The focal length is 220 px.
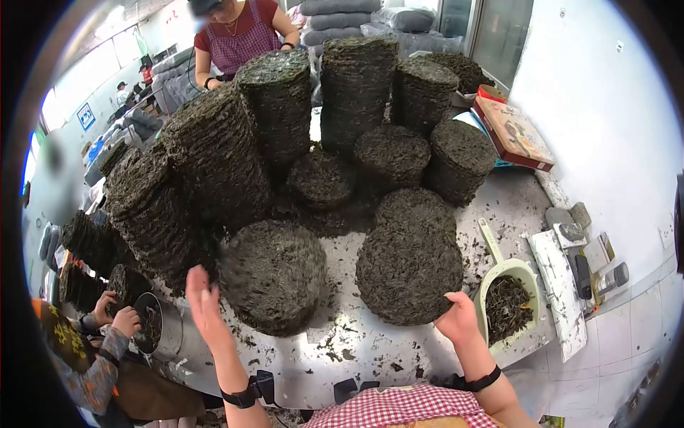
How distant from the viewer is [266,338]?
44.8 centimetres

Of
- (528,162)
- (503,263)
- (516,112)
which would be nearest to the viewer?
(503,263)

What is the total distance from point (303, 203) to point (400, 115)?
41.2 centimetres

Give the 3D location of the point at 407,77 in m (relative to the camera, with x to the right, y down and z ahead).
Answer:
(0.132, -0.394, 0.485)

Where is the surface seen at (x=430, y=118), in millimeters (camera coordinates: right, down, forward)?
(225, -328, 602)

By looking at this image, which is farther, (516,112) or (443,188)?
(516,112)

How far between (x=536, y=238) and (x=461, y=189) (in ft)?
1.157

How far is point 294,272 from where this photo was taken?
0.363 m

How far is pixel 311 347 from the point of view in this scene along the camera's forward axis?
44.4 cm

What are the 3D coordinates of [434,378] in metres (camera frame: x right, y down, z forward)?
(0.179, 0.364, 0.400)

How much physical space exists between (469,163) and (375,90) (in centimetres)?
31.6

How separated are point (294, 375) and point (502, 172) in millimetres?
1025

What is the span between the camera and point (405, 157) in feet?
1.751

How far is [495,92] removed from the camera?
88.4 cm

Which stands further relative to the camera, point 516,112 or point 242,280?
point 516,112

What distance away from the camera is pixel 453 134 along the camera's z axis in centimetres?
56.8

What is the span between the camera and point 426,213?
0.539 metres

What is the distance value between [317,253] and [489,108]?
3.053 feet

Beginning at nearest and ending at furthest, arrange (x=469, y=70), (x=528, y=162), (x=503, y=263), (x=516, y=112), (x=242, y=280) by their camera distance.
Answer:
(x=242, y=280), (x=503, y=263), (x=528, y=162), (x=516, y=112), (x=469, y=70)

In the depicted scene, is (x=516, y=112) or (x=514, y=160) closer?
(x=514, y=160)

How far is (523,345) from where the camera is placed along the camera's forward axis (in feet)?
1.379

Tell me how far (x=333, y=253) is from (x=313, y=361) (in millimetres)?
282

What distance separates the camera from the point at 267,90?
15.96 inches
